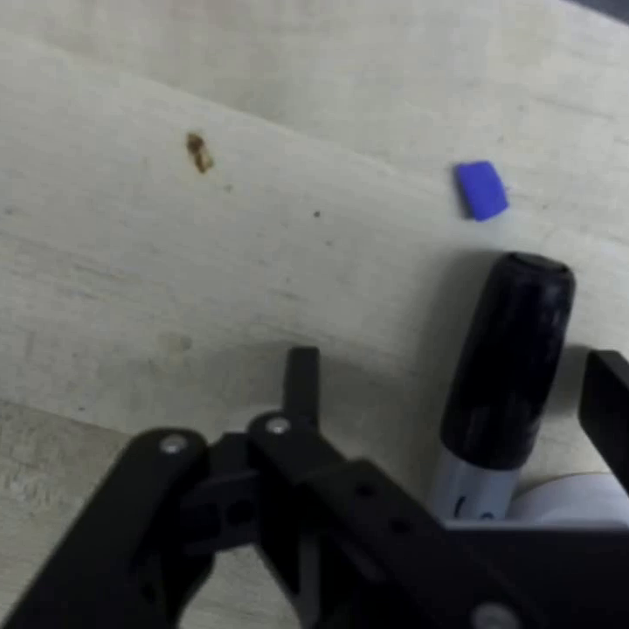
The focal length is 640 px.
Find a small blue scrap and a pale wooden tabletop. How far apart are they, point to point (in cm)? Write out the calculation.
Small blue scrap: pixel (482, 190), depth ~ 14.9 cm
Pale wooden tabletop: pixel (37, 218), depth ~ 15.3 cm
Difference across the image ~ 10.5 cm
Depth difference = 15.3 - 14.9 = 0.4 cm
Total distance = sqrt(difference across the image**2 + depth difference**2) = sqrt(10.5**2 + 0.4**2) = 10.5 cm
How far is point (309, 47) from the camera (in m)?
0.139
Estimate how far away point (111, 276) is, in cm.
15.8
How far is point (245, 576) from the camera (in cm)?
19.3
